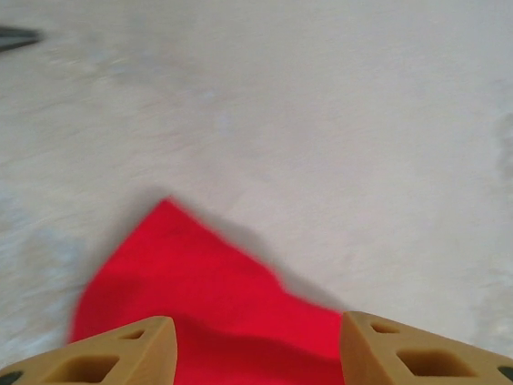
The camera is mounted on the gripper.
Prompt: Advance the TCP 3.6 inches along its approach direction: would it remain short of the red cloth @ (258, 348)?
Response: no

